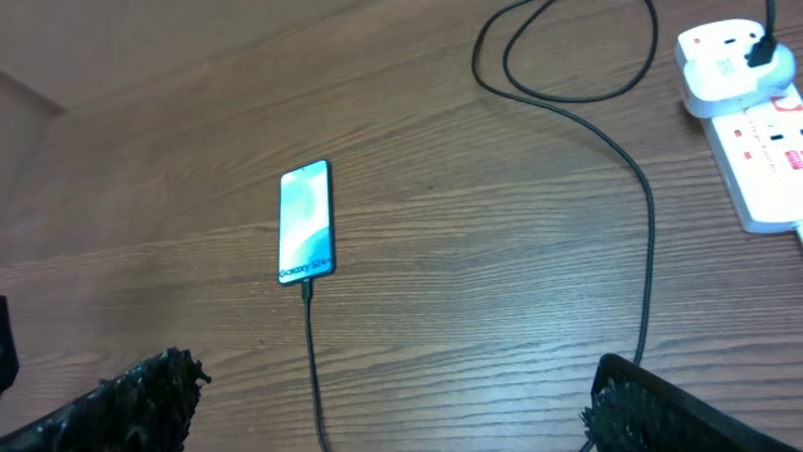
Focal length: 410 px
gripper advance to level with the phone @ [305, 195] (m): 0.414
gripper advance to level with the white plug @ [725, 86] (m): 0.272
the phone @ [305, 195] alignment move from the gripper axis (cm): left by 12.0 and down by 11.0
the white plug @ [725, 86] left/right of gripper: right
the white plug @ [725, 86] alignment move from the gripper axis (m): right by 0.263 and up by 0.038
